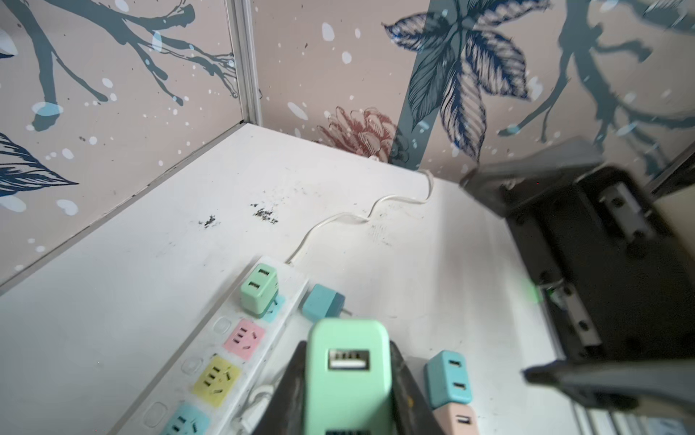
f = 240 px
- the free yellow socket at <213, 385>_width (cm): 3.4
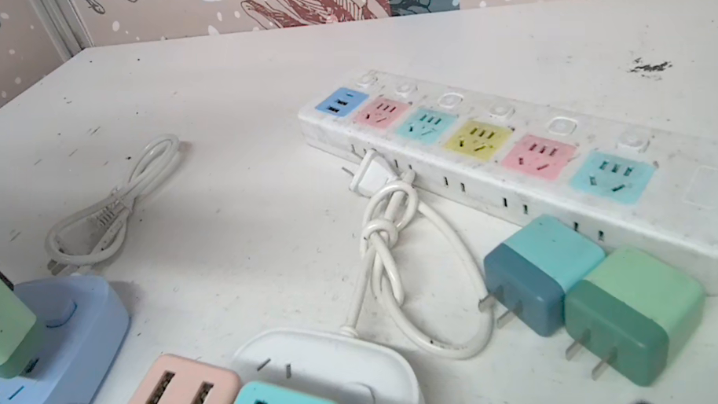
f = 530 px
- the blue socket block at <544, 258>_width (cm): 3.8
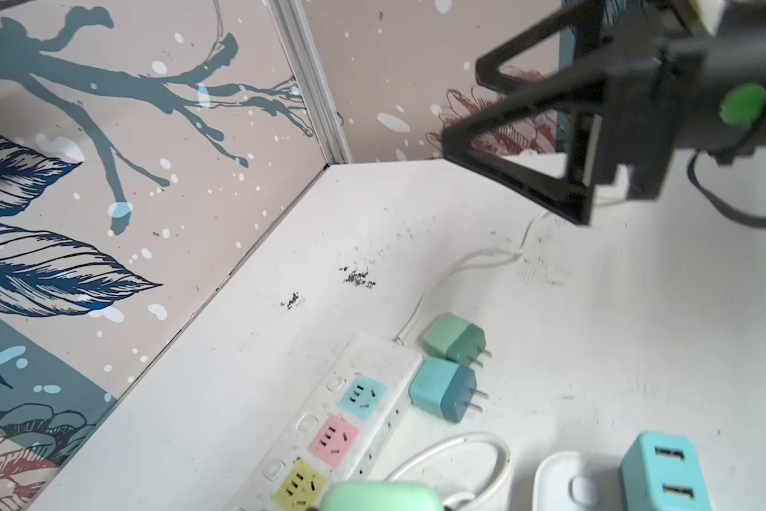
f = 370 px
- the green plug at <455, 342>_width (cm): 5.5
